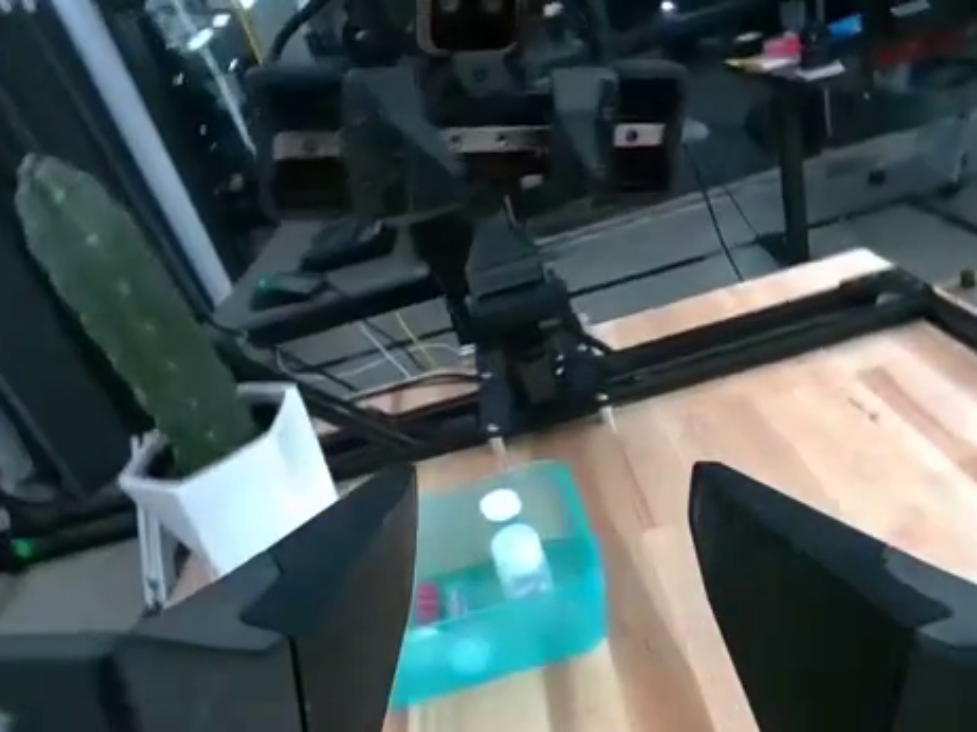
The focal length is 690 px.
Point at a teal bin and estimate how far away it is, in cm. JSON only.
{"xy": [500, 623], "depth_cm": 40.1}
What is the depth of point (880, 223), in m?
2.733
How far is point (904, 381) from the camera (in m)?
0.560
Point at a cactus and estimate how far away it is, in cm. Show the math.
Position in the image: (87, 244)
Edges: (87, 332), (170, 277)
Size in the image = sqrt((170 - 87)**2 + (332 - 277)**2) = 100 px
True size ~ 6.5 cm
Distance = focal length * true size / size in the image = 690 * 6.5 / 100 = 44.9 cm
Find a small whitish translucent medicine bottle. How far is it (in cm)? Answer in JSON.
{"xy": [514, 544], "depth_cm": 42.8}
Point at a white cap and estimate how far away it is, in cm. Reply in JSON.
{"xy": [500, 506], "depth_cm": 47.4}
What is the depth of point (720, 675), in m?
0.385
